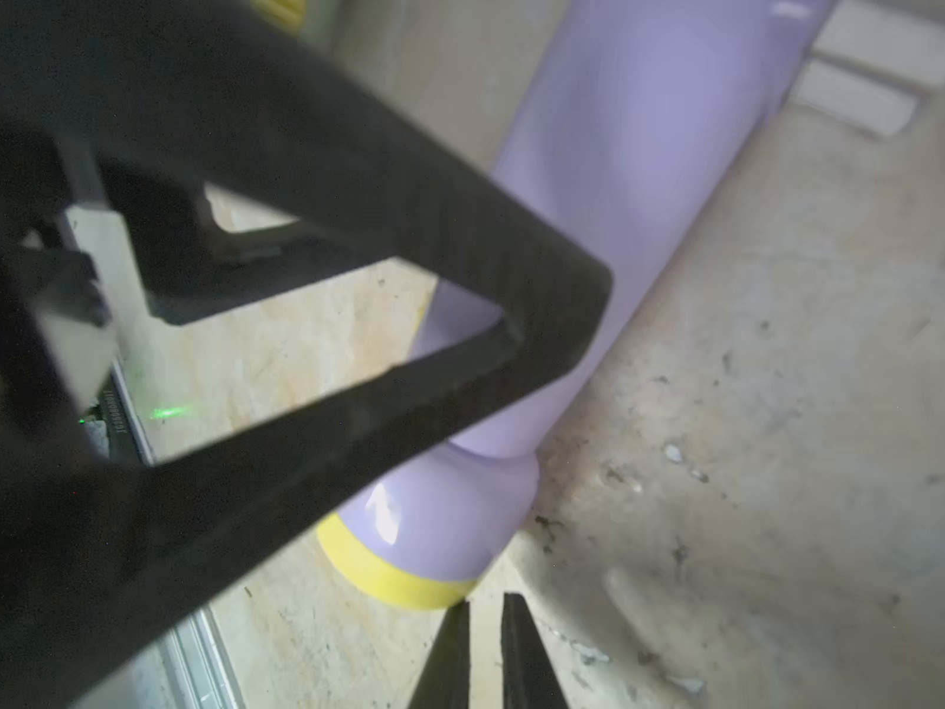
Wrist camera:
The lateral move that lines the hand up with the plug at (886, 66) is 2.5 in right.
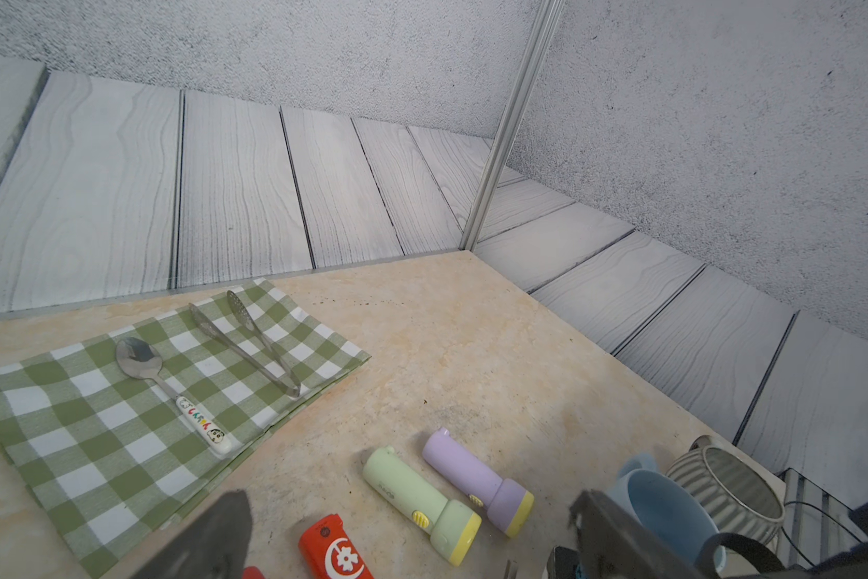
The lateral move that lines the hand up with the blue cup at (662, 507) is 10.5 in right.
